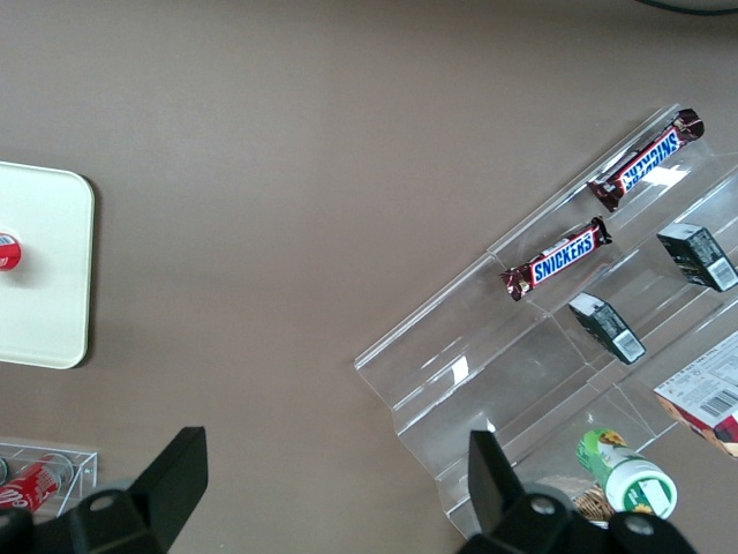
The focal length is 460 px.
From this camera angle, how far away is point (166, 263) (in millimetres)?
606

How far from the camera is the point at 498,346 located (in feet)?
1.966

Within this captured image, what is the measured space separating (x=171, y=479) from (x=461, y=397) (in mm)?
538

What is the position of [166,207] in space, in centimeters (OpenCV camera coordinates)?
(-27.2, -8.6, 59.7)

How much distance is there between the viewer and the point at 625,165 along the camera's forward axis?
1.712ft

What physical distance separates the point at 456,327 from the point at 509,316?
0.233 ft

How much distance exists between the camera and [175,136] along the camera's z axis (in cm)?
58.3

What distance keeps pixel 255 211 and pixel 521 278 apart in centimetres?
34.3

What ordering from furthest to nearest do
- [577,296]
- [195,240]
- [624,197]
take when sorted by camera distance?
1. [195,240]
2. [624,197]
3. [577,296]

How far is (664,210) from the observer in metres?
0.568

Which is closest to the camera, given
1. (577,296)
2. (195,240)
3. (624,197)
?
(577,296)

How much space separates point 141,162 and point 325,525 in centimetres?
55.1

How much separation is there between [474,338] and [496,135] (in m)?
0.263

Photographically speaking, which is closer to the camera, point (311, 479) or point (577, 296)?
point (577, 296)

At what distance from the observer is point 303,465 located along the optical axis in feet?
2.093

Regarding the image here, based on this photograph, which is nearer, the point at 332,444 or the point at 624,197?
the point at 624,197

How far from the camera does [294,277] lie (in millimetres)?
605

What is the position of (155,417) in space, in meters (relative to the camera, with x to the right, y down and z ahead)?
(-0.304, 0.198, 0.633)

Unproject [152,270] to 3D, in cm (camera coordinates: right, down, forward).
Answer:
(-29.5, -0.4, 60.7)

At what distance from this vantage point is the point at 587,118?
0.578m

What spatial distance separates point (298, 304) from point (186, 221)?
181 millimetres

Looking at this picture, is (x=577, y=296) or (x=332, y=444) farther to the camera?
(x=332, y=444)

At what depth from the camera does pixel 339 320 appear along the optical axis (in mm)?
612
